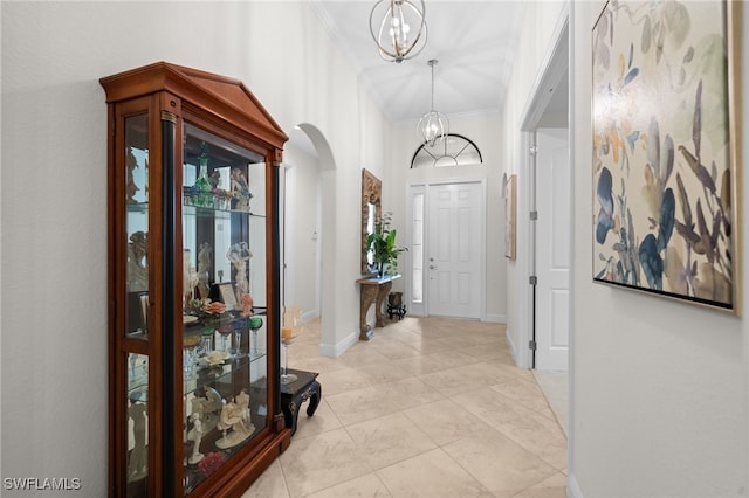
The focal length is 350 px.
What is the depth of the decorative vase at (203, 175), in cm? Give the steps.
Edge pixels: (201, 141), (206, 207)
Actual span ~ 30.2 cm
Apparent span = sqrt((206 - 201)**2 + (207 - 141)**2) = 66 px
Depth = focal length * actual span / apparent span = 350 * 30.2 / 66 = 160.2 cm
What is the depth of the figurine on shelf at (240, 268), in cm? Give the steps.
Edge pixels: (236, 242), (248, 294)
Actual span ~ 27.6 cm
Apparent span = sqrt((248 - 236)**2 + (294 - 242)**2) = 53 px
Depth = focal length * actual span / apparent span = 350 * 27.6 / 53 = 182.3 cm
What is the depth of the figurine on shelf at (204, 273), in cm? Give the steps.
Edge pixels: (203, 243), (204, 298)
Actual span ~ 25.5 cm
Apparent span = sqrt((204 - 203)**2 + (298 - 243)**2) = 55 px
Depth = focal length * actual span / apparent span = 350 * 25.5 / 55 = 162.3 cm
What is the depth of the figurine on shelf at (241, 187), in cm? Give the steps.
Edge pixels: (240, 167), (240, 211)
Actual span ~ 23.2 cm
Apparent span = 211 - 167 = 44 px
Depth = focal length * actual span / apparent span = 350 * 23.2 / 44 = 184.5 cm
